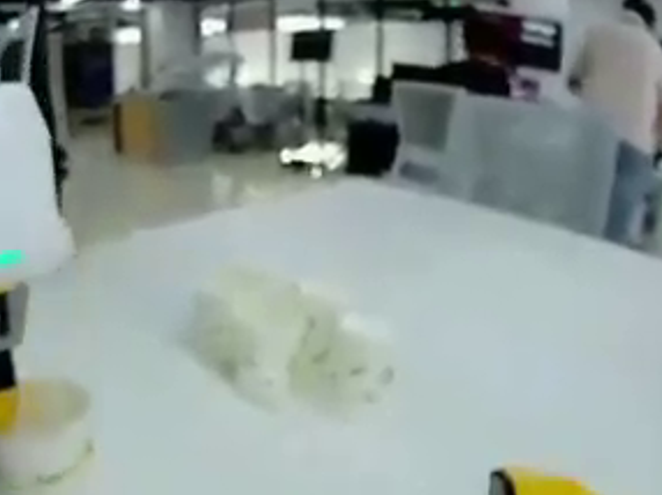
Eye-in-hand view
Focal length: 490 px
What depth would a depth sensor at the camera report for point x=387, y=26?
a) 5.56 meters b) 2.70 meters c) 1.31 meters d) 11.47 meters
a
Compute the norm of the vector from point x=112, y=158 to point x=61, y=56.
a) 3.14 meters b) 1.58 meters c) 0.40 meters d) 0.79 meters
b
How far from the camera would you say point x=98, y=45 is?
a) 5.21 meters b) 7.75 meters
a
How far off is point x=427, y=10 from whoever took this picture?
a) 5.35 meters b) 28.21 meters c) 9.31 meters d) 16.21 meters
a
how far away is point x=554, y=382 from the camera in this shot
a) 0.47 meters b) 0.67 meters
a
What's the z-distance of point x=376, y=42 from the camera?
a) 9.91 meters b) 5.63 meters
b
